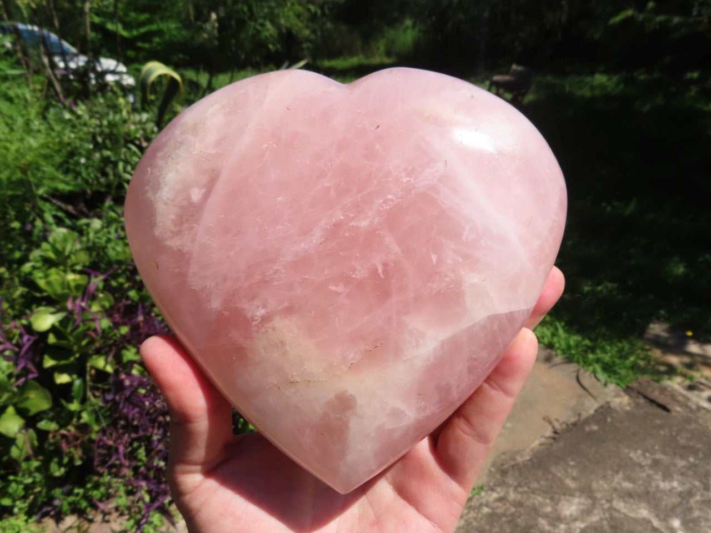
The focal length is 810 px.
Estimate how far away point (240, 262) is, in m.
0.283
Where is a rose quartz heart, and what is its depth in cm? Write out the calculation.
Pixel: (346, 253)
Edges: (144, 278), (563, 225)
Size in pixels = √((563 - 144)² + (278 - 225)²) = 422 px
Real size ≈ 15.0 cm
Depth = focal length · real size / size in pixels = 810 · 15.0 / 422 = 28.8 cm
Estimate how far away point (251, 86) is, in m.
0.301
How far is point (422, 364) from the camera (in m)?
0.286
